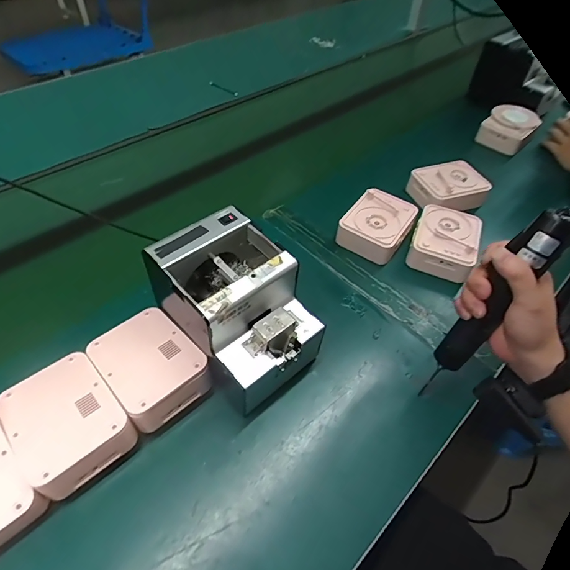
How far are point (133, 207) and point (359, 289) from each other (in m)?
0.927

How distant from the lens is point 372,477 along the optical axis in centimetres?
43.8

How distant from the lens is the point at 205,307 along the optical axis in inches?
15.20

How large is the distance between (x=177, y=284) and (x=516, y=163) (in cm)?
78.6

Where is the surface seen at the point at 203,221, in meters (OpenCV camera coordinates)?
(-0.094, -0.074, 0.453)

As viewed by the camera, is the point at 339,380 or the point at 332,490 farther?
the point at 339,380

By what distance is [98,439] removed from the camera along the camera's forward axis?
1.259 feet

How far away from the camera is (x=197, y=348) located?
0.453 m

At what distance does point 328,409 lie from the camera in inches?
18.93

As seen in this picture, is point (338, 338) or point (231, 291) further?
point (338, 338)

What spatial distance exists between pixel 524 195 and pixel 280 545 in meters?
0.766

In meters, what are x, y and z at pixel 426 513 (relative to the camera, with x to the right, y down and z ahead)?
(0.178, 0.287, 0.491)

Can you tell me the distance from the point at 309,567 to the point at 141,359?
27.5 centimetres

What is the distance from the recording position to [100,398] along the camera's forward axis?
1.357 feet

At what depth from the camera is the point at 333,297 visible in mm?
591

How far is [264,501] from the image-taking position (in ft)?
1.350

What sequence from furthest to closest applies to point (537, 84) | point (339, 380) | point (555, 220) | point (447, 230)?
1. point (537, 84)
2. point (447, 230)
3. point (339, 380)
4. point (555, 220)

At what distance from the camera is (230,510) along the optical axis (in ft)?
1.332

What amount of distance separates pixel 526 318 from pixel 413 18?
1.231 m

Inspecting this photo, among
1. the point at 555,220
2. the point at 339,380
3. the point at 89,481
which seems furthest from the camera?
the point at 339,380

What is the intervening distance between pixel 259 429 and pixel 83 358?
218 mm

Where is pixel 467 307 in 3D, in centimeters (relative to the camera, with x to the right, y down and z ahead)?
(19.3, 2.3, 41.2)

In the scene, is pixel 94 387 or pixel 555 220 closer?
pixel 555 220
